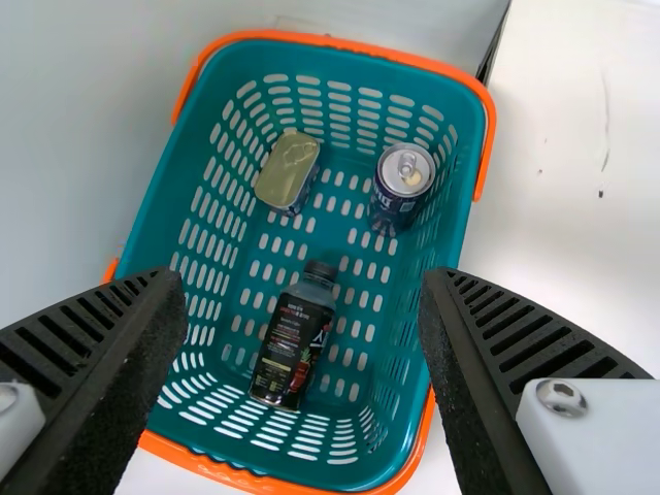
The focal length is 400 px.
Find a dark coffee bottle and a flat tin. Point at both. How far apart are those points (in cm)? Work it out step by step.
Dark coffee bottle: pixel (289, 345), depth ≈ 42.5 cm
Flat tin: pixel (289, 170), depth ≈ 49.4 cm
Gap in the image plane ≈ 19.7 cm
Depth gap = 49.4 - 42.5 = 6.9 cm
Total distance = sqrt(gap in the image plane^2 + depth gap^2) = sqrt(19.7^2 + 6.9^2) = 20.9 cm
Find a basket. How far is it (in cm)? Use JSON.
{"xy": [469, 134], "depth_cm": 34.6}
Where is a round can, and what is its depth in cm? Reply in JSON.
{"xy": [400, 186], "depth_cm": 37.3}
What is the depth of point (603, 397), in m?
0.064
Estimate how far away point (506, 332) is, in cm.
8.7
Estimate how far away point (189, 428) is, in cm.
32.8
